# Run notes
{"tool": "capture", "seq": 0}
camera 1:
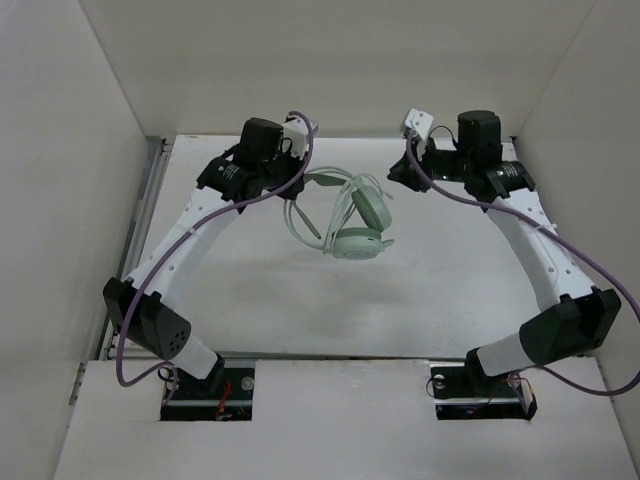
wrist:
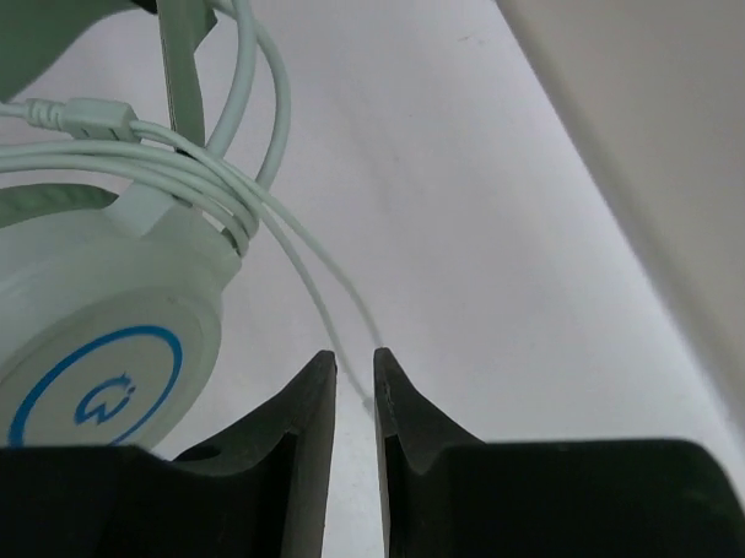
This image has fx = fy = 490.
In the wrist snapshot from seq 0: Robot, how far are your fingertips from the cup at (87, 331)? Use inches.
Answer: 2.9 inches.
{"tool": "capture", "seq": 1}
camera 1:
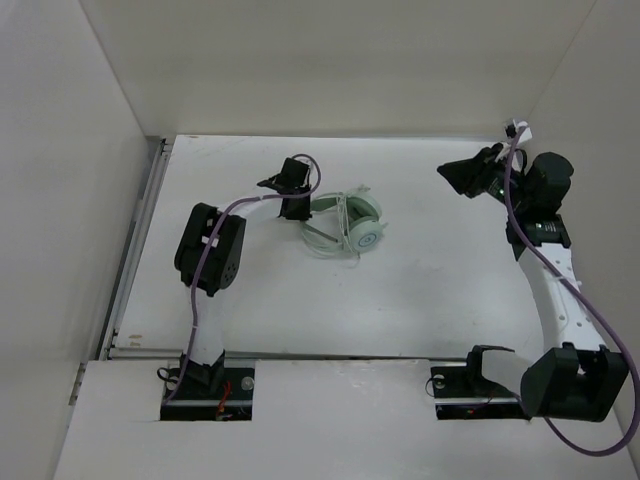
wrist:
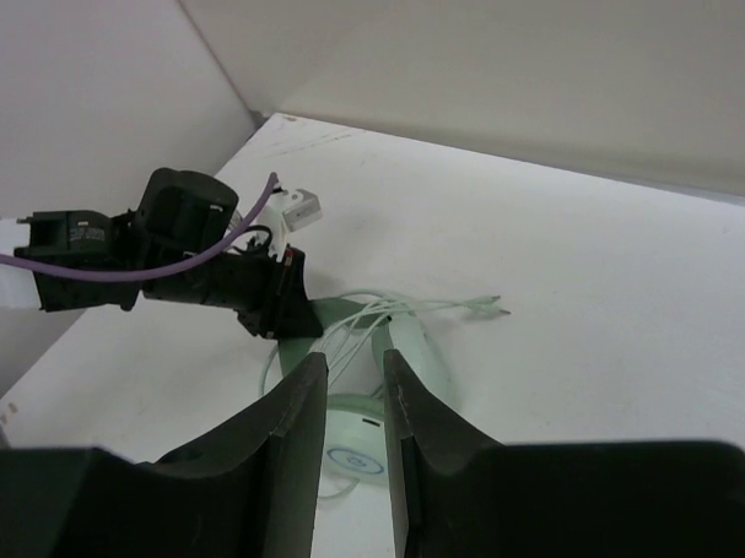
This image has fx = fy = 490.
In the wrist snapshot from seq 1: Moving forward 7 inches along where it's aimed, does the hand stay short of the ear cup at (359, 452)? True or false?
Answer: False.
